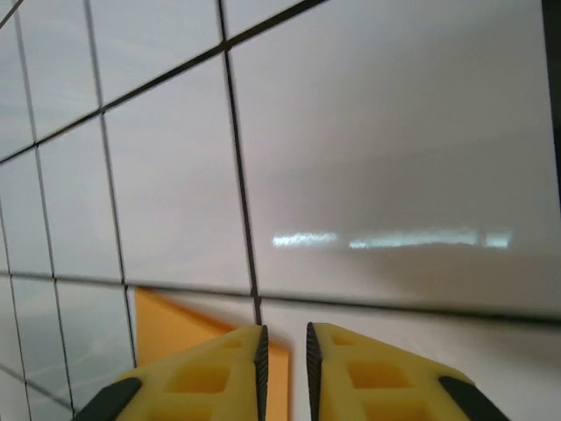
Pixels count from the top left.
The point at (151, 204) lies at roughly eighteen centimetres from the camera.
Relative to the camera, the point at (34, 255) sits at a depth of twenty-eight centimetres.
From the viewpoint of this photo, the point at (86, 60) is twenty centimetres away.
